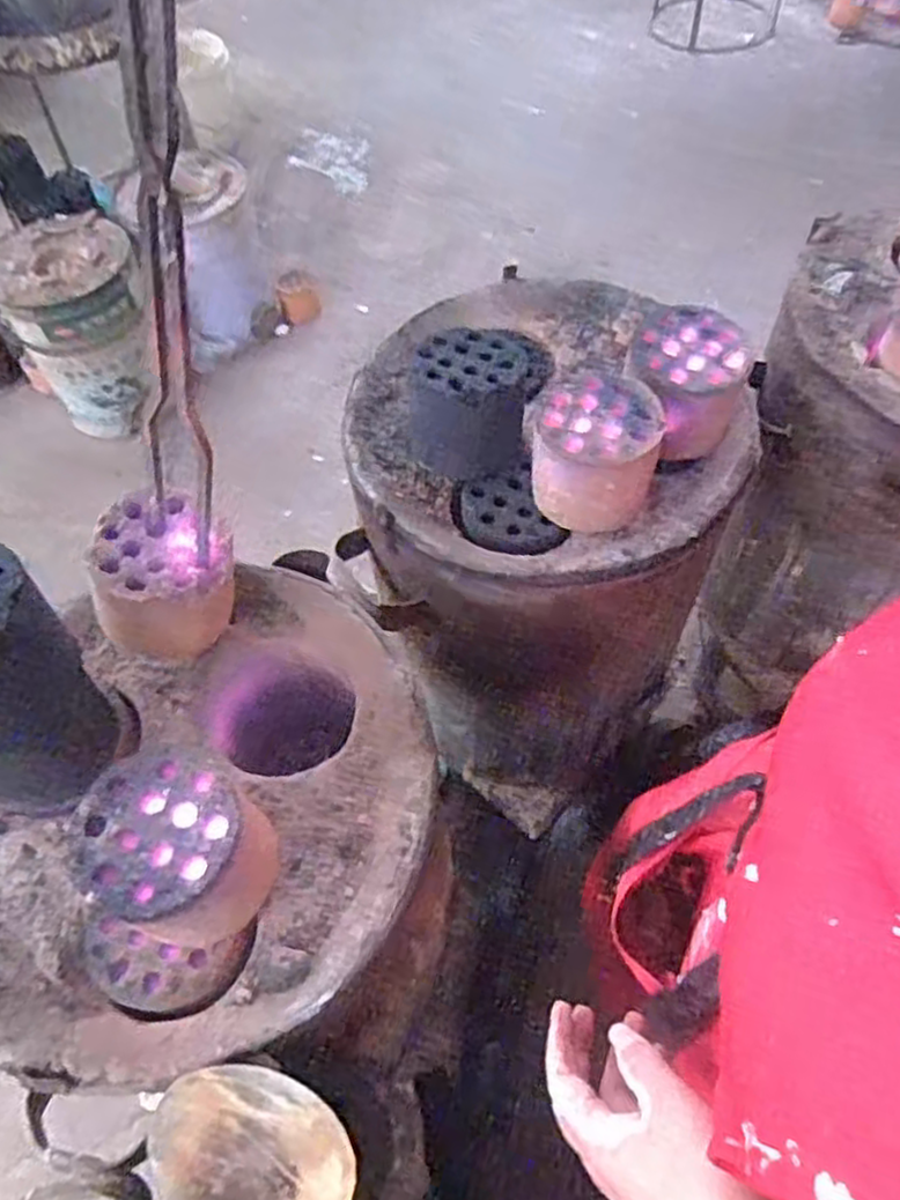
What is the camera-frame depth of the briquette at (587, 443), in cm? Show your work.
Edges: (595, 370), (595, 535)
Actual size parallel to the image plane ≈ 13.5 cm
Size in the image = 535 - 370 = 165 px
Focal length ≈ 830 px
Depth = focal length * actual size / size in the image = 830 * 13.5 / 165 = 67.9 cm
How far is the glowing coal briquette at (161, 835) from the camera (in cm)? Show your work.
Edges: (70, 847), (278, 847)
Actual size parallel to the image plane ≈ 13.0 cm
Size in the image = 278 - 70 = 208 px
Depth = focal length * actual size / size in the image = 830 * 13.0 / 208 = 51.9 cm
